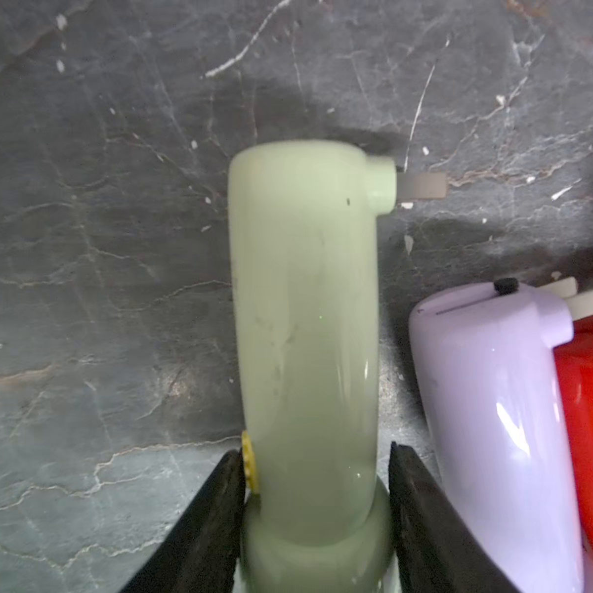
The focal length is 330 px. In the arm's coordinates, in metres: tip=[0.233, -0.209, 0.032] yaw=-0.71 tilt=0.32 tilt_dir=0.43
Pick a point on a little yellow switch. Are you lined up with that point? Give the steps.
Little yellow switch: at (249, 464)
Where the gripper would land: (310, 429)
Gap right in the picture ≈ -0.018 m
Gap up in the picture ≈ 0.019 m (measured parallel to the ground, though from here the point appears below the landing spot)
Picture right, in the arm's axes = (cos(yaw), sin(yaw)) = (cos(-0.71), sin(-0.71)) = (0.758, -0.652)
Picture up, in the arm's axes = (-sin(yaw), cos(yaw)) = (0.652, 0.758)
Move = gap right × picture right + gap up × picture up = -0.018 × (0.758, -0.652) + 0.019 × (0.652, 0.758) = (-0.001, 0.026) m
Goal = tip + move = (0.233, -0.209) + (-0.001, 0.026) = (0.232, -0.183) m
Length of the move = √((-0.001)² + 0.026²) = 0.026 m
Lined up (within 0.02 m)? 0.026 ≥ 0.02, so no
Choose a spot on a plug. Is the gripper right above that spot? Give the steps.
Plug: at (421, 184)
Where the gripper would land: (310, 429)
Gap right in the picture ≈ 0.034 m
Gap up in the picture ≈ 0.075 m
Picture right, in the arm's axes = (cos(yaw), sin(yaw)) = (cos(-0.71), sin(-0.71)) = (0.758, -0.652)
Picture up, in the arm's axes = (-sin(yaw), cos(yaw)) = (0.652, 0.758)
Move = gap right × picture right + gap up × picture up = 0.034 × (0.758, -0.652) + 0.075 × (0.652, 0.758) = (0.075, 0.035) m
Goal = tip + move = (0.233, -0.209) + (0.075, 0.035) = (0.308, -0.174) m
Length of the move = √(0.075² + 0.035²) = 0.083 m
Lined up (within 0.02 m)? 0.083 ≥ 0.02, so no
